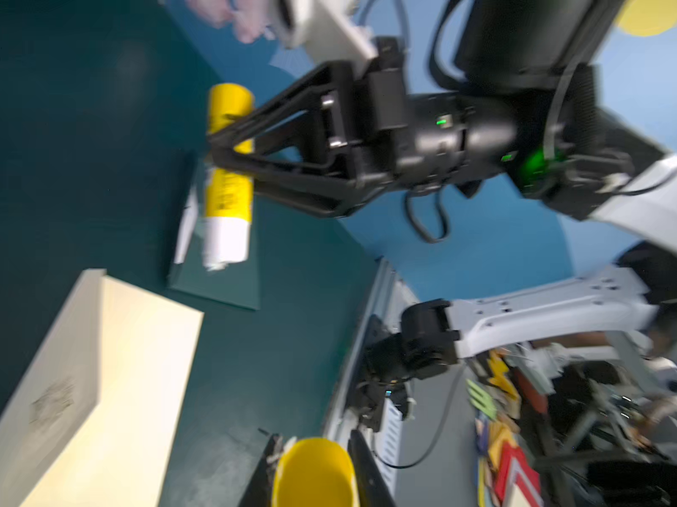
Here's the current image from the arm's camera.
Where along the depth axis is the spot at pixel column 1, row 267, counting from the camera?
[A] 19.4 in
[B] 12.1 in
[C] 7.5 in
[C]
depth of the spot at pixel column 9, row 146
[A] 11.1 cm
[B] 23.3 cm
[B]
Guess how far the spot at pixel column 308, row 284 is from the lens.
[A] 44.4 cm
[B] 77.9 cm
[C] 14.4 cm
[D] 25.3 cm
[A]
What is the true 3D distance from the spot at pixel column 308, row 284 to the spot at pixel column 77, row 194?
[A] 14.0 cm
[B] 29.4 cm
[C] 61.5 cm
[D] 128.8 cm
[B]
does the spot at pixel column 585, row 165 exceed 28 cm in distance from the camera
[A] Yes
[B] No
[B]
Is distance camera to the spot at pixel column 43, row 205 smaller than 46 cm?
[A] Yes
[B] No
[A]
